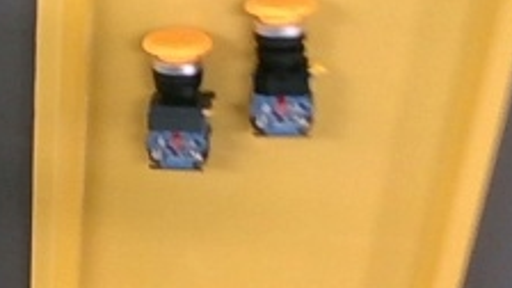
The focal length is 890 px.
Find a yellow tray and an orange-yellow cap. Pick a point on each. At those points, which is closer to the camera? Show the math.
Yellow tray: at (291, 270), depth ≈ 58.1 cm
Orange-yellow cap: at (174, 46), depth ≈ 50.0 cm
Comparison: 50.0 < 58.1
Closer: orange-yellow cap
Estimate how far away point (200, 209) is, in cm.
56.9
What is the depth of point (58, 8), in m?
0.492
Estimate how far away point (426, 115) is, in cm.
53.0
